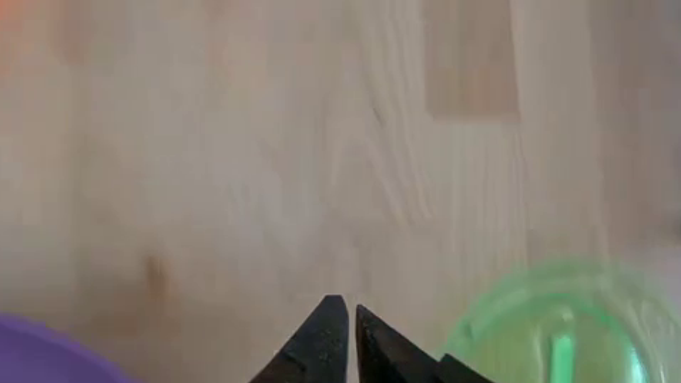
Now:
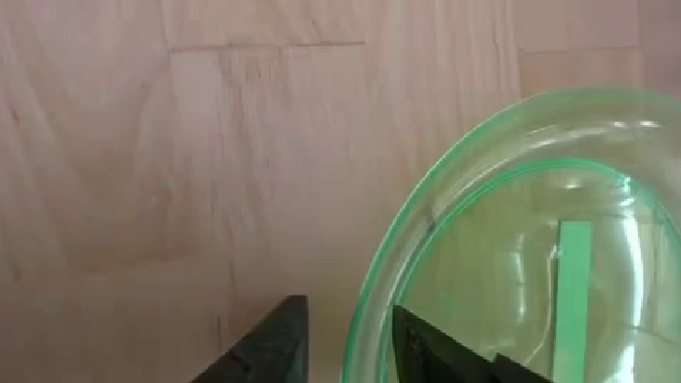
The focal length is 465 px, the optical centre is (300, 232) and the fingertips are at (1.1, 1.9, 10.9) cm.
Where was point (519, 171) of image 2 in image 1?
[531, 306]
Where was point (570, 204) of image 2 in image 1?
[565, 329]
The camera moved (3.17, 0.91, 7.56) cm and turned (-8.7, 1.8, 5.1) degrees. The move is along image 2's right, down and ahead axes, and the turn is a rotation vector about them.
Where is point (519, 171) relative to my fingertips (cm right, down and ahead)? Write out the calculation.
Match in image 1: (531, 306)
Lens distortion: small
With the camera's turn undone = (531, 306) rotated by (8.7, -1.8, -5.1) degrees = (513, 215)
Shift in y = 215 - 171 = 44 px
Pixels from centre = 215 - 232 = -17 px
Depth = (focal length * move down - pixels from centre * move ahead) / shift = (465 * 0.91 - (-17) * 7.56) / 44 = (423.15 - (-128.52)) / 44 = 551.67 / 44 = 12.5 cm
Right of the camera = (x - centre x) * depth / focal length = (519 - 300) * 12.5 / 465 = 5.9 cm
Down from the camera = (y - centre y) * depth / focal length = (171 - 232) * 12.5 / 465 = -1.6 cm
Offset = (right, down, depth) - fingertips = (5.9, -1.6, 12.5) - (1.1, 1.9, 10.9) = (4.8, -3.5, 1.6) cm
If I closed now, would that point be between the fingertips? no
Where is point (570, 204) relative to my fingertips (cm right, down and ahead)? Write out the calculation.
Match in image 1: (565, 329)
Lens distortion: small, but the point shifts too little to triangulate reliably
Depth ~ 13.2 cm
Right of the camera = (x - centre x) * depth / focal length = (570 - 300) * 13.2 / 465 = 7.7 cm
Down from the camera = (y - centre y) * depth / focal length = (204 - 232) * 13.2 / 465 = -0.8 cm
Offset = (right, down, depth) - fingertips = (7.7, -0.8, 13.2) - (1.1, 1.9, 10.9) = (6.6, -2.7, 2.3) cm
If I closed now, would that point be between the fingertips? no
